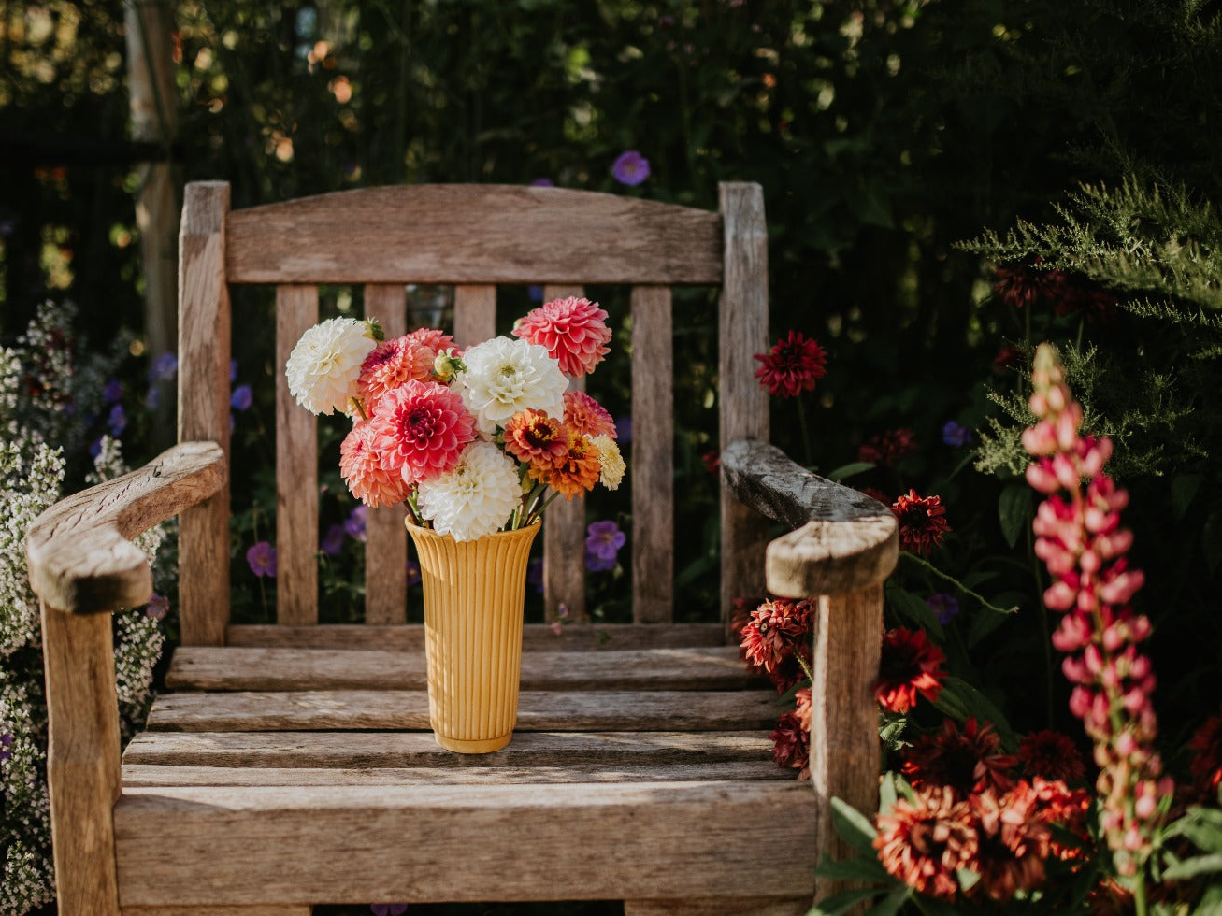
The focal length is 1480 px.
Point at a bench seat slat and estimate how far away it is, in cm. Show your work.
Location: (414, 668)
Edges: (166, 672), (755, 680)
Size in the image = sqrt((755 - 166)^2 + (680 - 672)^2) = 589 px
Actual size: about 55.0 cm
Depth = focal length * actual size / size in the image = 1480 * 55.0 / 589 = 138.2 cm
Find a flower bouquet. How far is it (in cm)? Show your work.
Location: (467, 475)
Edges: (447, 336), (489, 748)
Size in the image = sqrt((489 - 447)^2 + (748 - 336)^2) = 414 px
Actual size: about 33.0 cm
Depth = focal length * actual size / size in the image = 1480 * 33.0 / 414 = 118.0 cm
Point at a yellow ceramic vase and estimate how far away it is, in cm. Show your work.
Location: (473, 633)
Edges: (473, 540), (473, 753)
Size in the image = 753 - 540 = 213 px
Actual size: about 17.5 cm
Depth = focal length * actual size / size in the image = 1480 * 17.5 / 213 = 121.6 cm
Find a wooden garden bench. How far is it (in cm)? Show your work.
Location: (352, 702)
Edges: (50, 716), (877, 506)
Size in the image = sqrt((877 - 50)^2 + (716 - 506)^2) = 853 px
Actual size: about 71.4 cm
Depth = focal length * actual size / size in the image = 1480 * 71.4 / 853 = 123.9 cm
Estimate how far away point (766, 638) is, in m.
1.220
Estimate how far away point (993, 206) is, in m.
1.636
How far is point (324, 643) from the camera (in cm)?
146.8
